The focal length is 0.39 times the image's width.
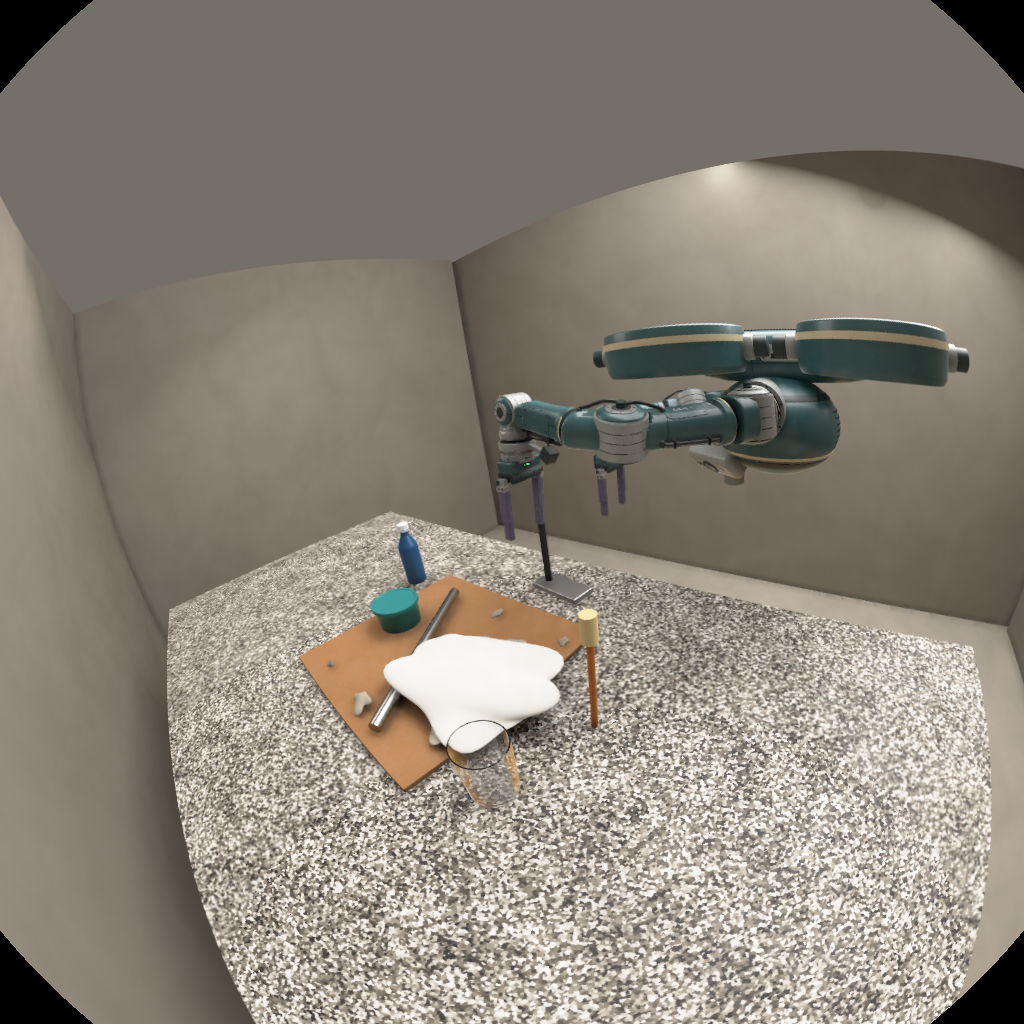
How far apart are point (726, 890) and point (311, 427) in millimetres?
2626

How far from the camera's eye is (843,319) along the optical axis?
308 millimetres

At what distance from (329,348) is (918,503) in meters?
3.426

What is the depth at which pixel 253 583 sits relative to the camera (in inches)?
44.73

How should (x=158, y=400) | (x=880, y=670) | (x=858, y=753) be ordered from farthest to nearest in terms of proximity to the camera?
(x=158, y=400), (x=880, y=670), (x=858, y=753)

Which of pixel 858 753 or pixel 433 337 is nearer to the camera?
pixel 858 753

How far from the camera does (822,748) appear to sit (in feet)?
1.120

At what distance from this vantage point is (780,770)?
1.118 feet

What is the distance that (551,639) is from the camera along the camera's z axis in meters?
0.690

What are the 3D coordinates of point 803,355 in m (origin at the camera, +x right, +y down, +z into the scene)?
(0.384, -0.206, 0.399)

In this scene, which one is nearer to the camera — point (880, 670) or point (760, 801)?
point (760, 801)

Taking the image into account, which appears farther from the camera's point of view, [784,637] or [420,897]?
[784,637]

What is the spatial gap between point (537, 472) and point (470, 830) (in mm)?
607

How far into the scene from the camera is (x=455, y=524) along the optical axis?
3.139 meters

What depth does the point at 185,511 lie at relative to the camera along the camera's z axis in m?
1.712

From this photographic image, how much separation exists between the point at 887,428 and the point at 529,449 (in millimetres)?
1822

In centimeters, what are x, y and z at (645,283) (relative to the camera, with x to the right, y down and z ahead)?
(73.7, -126.1, 186.8)

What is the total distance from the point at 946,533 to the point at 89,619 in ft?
11.773

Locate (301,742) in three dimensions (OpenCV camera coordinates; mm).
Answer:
(-342, 375, 510)

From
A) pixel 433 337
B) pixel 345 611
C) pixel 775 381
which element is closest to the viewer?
pixel 775 381

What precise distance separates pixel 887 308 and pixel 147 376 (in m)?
3.680

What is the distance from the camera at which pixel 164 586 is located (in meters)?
1.637

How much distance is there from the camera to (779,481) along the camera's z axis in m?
1.754
